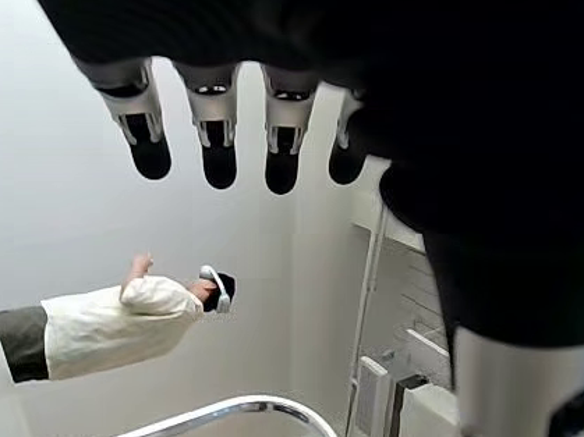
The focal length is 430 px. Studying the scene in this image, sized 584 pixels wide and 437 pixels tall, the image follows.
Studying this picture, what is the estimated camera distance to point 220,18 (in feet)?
0.285

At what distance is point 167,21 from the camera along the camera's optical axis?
82mm

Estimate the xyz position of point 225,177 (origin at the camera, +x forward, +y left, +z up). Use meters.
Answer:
(0.202, 0.031, 0.019)

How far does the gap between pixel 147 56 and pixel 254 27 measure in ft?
0.077

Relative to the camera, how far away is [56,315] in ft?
4.572

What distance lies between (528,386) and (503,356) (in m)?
0.011

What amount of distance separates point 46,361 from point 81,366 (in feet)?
0.392

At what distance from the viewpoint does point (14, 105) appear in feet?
7.366

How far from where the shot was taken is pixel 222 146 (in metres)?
0.180

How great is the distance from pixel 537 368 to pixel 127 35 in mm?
121

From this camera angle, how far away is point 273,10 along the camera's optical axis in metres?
0.085

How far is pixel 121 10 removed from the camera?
77 mm

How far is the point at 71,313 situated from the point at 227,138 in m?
1.474

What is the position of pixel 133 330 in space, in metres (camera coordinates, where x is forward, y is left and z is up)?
(1.484, 0.565, -0.395)

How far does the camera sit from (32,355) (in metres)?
1.315

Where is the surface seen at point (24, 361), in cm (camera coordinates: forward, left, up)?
(130.9, 84.7, -44.9)

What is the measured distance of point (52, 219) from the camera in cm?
242.0

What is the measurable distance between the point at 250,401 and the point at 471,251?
51.7 cm
